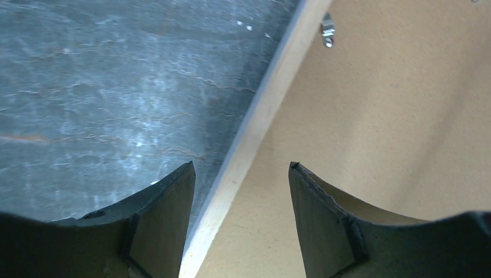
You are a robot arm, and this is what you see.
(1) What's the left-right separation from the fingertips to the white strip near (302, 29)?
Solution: Right by 4.0 centimeters.
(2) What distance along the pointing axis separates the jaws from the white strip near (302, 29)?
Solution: 7.9 centimeters.
